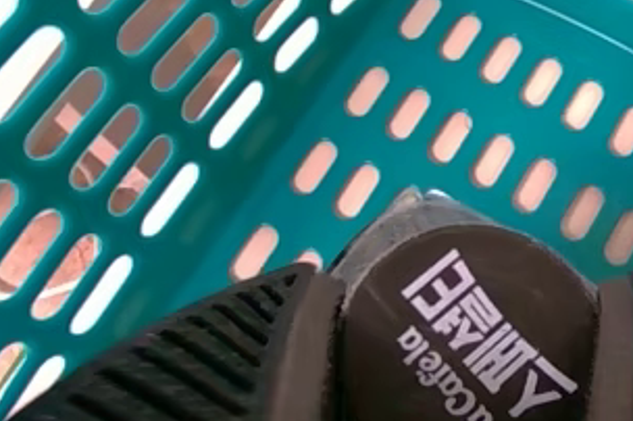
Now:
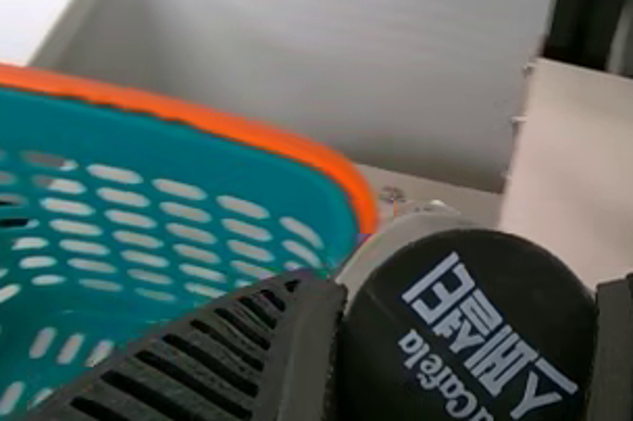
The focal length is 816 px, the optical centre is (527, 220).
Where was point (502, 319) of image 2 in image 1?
moved
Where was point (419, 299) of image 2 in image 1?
moved
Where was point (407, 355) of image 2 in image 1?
moved
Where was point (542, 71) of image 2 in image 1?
out of view
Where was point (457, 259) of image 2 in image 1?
moved
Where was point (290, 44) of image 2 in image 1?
out of view
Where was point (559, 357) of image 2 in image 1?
moved
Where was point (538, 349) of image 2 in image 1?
moved
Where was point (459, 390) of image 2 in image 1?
moved
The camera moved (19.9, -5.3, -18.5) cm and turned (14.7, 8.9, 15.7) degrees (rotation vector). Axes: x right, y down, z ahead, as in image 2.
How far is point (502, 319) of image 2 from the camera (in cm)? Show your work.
In image 1: it moved, so can't triangulate
Estimated depth ≈ 11.3 cm
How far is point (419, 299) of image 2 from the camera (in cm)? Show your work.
In image 1: it moved, so can't triangulate
Estimated depth ≈ 11.4 cm
